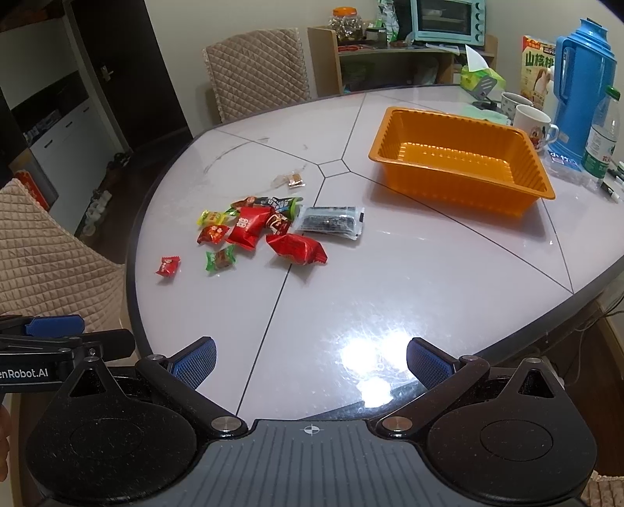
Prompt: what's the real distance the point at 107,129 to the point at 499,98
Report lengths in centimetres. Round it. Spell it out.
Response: three hundred thirty-one centimetres

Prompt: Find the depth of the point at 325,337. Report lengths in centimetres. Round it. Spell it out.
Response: twenty-nine centimetres

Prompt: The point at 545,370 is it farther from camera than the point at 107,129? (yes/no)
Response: no

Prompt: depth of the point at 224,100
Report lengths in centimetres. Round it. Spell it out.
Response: one hundred eleven centimetres

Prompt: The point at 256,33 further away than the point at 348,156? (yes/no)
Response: yes

